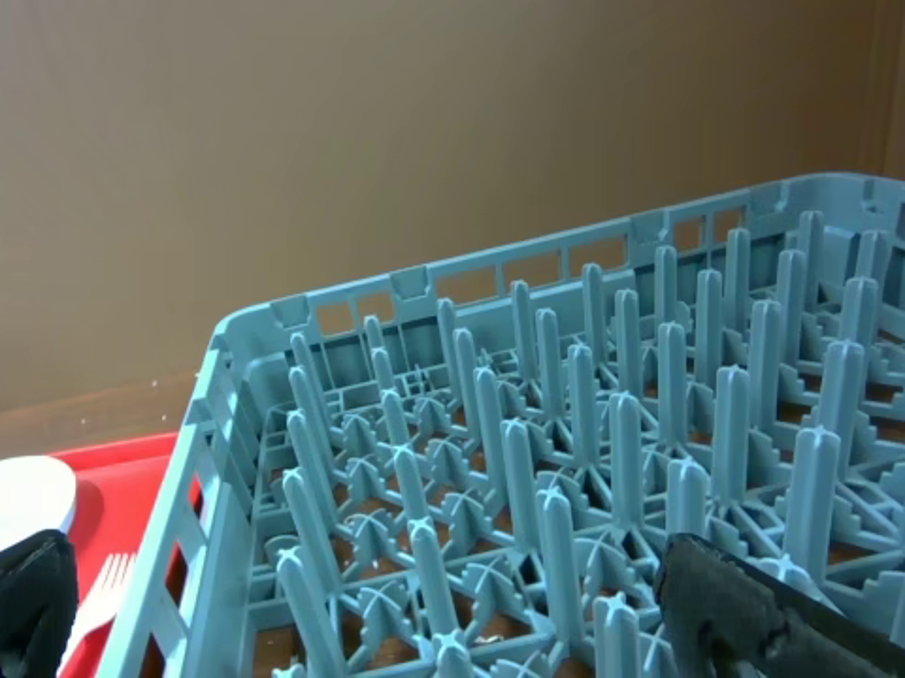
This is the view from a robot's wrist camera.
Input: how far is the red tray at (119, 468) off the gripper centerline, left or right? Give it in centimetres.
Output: Left 20.2 centimetres
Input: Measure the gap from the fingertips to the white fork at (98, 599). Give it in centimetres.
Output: Approximately 32.6 centimetres
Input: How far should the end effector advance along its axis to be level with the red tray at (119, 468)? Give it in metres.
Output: Approximately 0.330 metres
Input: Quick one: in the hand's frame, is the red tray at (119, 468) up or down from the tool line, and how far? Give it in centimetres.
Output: Down 22.9 centimetres
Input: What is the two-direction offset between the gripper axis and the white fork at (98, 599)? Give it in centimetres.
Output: Left 15.8 centimetres and down 21.6 centimetres
